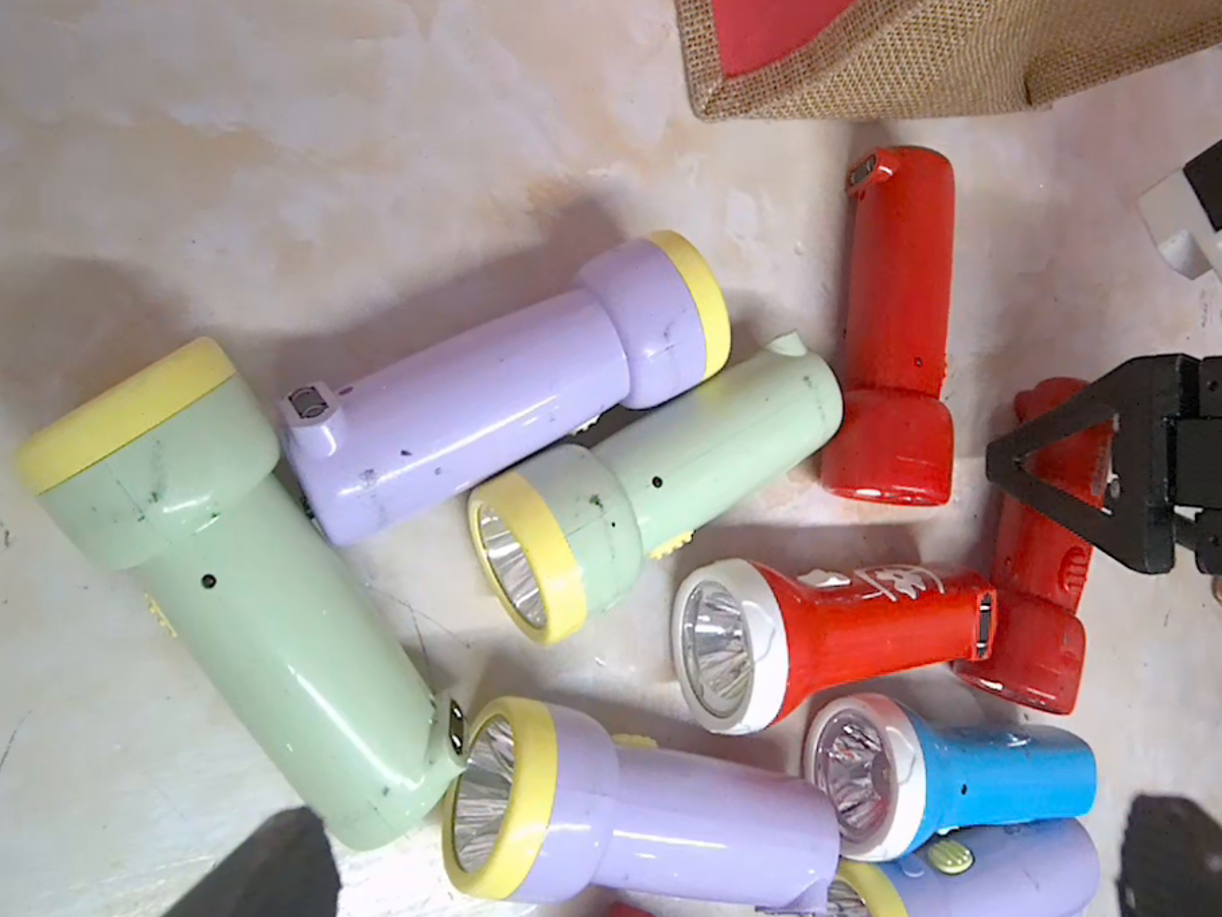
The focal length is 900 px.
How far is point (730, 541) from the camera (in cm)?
31.1
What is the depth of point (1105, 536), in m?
0.31
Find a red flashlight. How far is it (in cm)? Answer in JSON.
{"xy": [886, 463], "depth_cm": 30.2}
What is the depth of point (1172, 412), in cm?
29.6
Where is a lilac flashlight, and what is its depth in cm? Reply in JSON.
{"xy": [401, 440], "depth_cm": 22.3}
